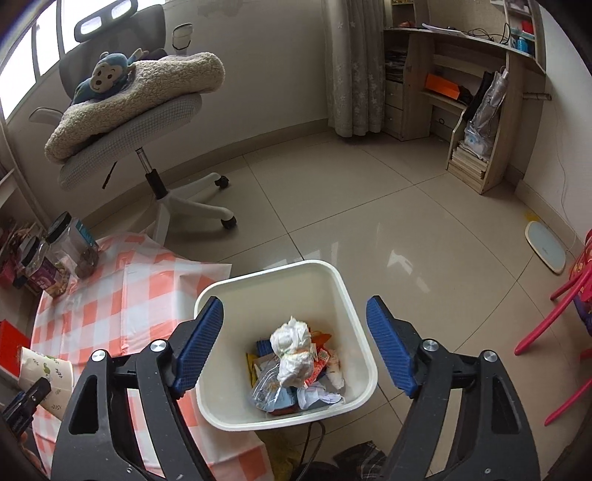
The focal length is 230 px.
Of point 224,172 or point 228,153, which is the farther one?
point 228,153

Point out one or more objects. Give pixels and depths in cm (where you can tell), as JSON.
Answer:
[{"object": "crumpled white tissue wad", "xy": [292, 351]}, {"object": "white rectangular plastic bin", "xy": [330, 314], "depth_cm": 39.2}]

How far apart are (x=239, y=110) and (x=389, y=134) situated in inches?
36.62

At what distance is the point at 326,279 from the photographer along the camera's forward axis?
13.66 inches

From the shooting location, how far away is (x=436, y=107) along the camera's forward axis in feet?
3.72

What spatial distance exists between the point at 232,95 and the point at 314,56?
1.759ft

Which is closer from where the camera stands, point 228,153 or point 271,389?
point 271,389

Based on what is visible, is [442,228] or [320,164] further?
[320,164]

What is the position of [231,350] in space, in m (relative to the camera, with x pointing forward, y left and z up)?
(0.381, 0.122, -0.203)

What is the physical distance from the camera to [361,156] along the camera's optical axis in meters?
1.09

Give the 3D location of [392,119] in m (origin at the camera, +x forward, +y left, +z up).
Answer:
(1.148, -0.578, 0.740)

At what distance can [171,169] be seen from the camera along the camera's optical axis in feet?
3.79

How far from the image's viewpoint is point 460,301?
512 millimetres

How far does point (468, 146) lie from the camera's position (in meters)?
0.78

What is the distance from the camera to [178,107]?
435mm

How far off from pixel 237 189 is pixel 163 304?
77.2 centimetres

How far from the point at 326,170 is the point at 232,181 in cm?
46.0

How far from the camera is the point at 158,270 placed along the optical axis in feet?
1.26
